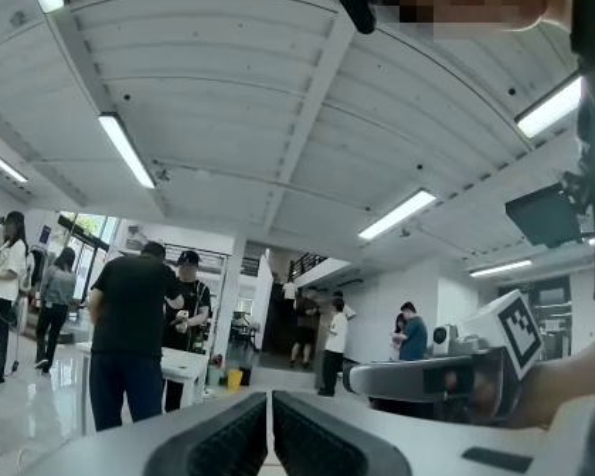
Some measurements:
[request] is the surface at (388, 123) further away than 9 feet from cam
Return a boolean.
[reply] False
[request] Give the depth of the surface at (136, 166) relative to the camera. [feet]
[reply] 6.5 feet
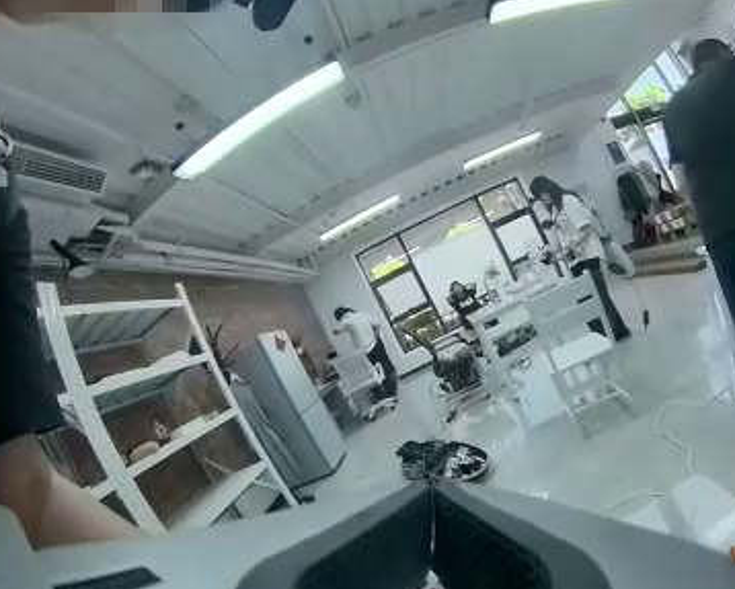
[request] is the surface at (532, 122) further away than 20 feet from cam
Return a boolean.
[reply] False
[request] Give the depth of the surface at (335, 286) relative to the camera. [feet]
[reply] 17.2 feet
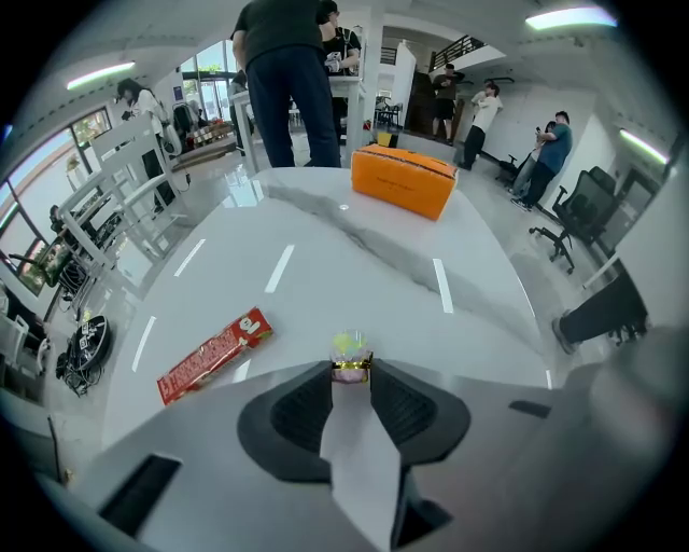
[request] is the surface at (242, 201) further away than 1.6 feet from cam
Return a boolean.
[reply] False
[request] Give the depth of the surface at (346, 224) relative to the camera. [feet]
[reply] 0.7 feet
